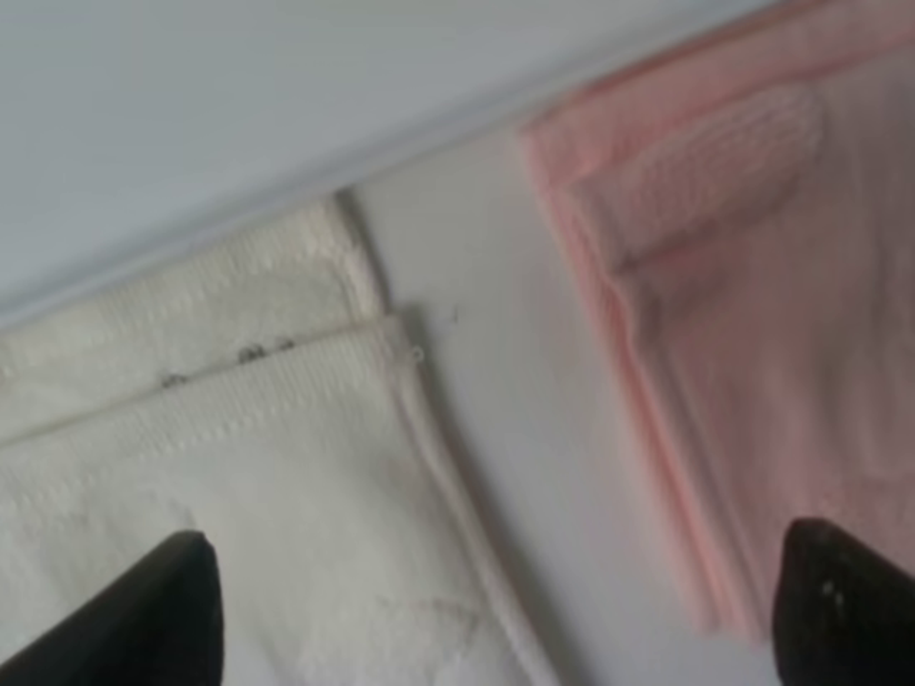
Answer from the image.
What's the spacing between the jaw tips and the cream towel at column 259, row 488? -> 7.0 centimeters
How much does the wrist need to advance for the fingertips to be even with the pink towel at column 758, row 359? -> 6.3 centimeters
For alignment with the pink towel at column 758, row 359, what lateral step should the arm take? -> 5.8 centimeters right
